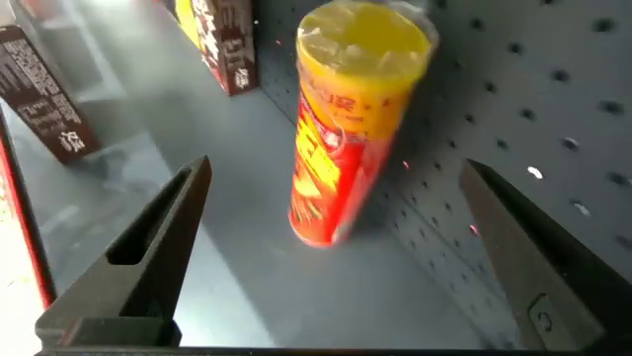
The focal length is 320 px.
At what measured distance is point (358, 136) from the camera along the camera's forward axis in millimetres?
211

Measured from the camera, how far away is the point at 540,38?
0.534 ft

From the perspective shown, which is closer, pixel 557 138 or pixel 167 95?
pixel 557 138

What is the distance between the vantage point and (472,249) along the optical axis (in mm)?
271

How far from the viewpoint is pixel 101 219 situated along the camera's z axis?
13.12 inches

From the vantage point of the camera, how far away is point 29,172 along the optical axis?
13.88 inches

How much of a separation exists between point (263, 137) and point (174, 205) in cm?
33.3

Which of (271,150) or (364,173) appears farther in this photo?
(271,150)

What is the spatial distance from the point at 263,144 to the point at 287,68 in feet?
0.327

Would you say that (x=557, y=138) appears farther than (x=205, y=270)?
No

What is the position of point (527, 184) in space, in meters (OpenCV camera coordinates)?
(0.135, 0.004, 0.204)

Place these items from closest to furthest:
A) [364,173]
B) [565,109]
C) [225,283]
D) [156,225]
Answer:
[156,225] < [565,109] < [364,173] < [225,283]

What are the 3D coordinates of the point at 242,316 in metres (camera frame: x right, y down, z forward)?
(-0.067, 0.128, 0.297)

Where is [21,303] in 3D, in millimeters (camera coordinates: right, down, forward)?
(-257, 109, 281)

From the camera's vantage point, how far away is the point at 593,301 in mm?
67

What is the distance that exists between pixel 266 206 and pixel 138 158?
0.163m

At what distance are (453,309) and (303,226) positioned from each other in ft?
0.549

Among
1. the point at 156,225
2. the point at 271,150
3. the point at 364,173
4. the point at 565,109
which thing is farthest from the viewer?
the point at 271,150

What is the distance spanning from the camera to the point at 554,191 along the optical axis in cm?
19.4

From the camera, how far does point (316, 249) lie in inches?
13.40

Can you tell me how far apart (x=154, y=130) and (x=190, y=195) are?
0.351 m

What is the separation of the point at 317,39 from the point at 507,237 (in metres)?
0.150

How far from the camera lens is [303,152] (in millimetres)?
246
